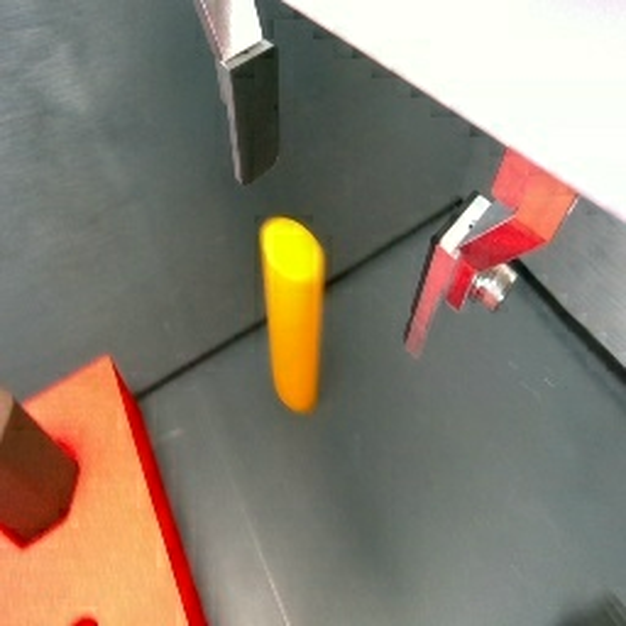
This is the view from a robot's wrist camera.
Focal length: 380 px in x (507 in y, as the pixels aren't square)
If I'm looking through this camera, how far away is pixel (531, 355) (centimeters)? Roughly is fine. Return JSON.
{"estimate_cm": 27}

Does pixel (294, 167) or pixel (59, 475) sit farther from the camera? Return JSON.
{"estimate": "pixel (294, 167)"}

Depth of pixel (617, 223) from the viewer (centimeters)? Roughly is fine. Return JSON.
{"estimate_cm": 26}

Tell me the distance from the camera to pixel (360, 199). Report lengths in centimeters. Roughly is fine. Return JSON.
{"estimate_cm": 29}

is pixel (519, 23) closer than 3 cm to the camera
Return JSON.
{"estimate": false}

